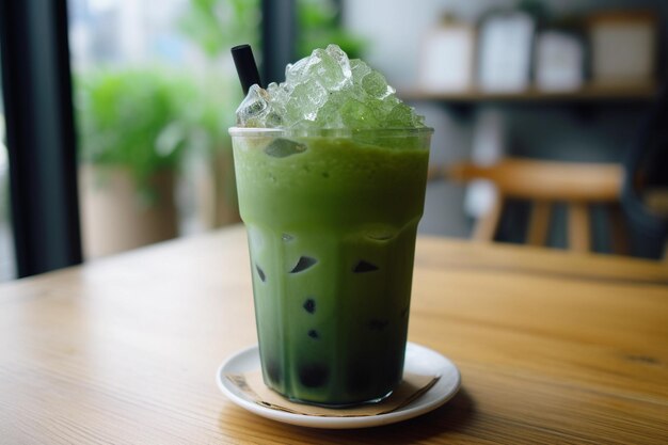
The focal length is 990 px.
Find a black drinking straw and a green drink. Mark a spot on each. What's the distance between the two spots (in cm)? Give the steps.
Black drinking straw: at (245, 66), depth ≈ 48.6 cm
Green drink: at (332, 253), depth ≈ 45.7 cm
Offset across the image ≈ 10.0 cm
Depth offset = 48.6 - 45.7 = 2.9 cm
Total distance = √(offset across the image² + depth offset²) = √(10.0² + 2.9²) = 10.4 cm
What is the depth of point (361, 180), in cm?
44.7
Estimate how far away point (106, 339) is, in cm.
55.7
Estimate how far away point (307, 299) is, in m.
0.463
